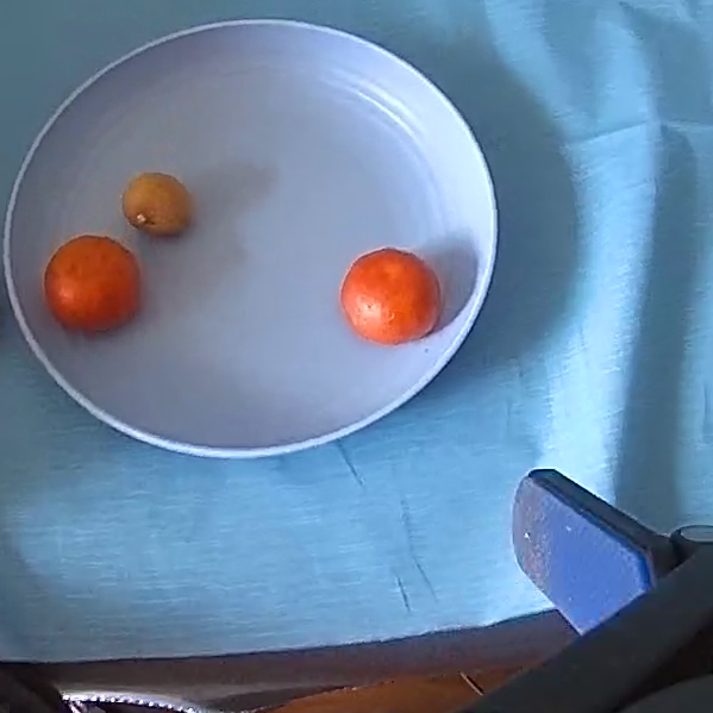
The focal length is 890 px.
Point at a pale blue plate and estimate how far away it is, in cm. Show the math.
Position in the image: (449, 135)
Opposite edges: (4, 239), (496, 239)
Span in the image = 496 - 4 = 492 px
True span: about 19.7 cm
Depth = focal length * true span / span in the image = 890 * 19.7 / 492 = 35.6 cm
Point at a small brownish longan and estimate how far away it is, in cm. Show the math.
Position in the image: (157, 202)
Opposite edges: (124, 193), (193, 216)
Span in the image = sqrt((193 - 124)^2 + (216 - 193)^2) = 73 px
True span: about 3.0 cm
Depth = focal length * true span / span in the image = 890 * 3.0 / 73 = 36.6 cm
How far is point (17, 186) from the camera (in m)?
0.361
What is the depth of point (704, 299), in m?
0.331
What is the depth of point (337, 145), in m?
0.378
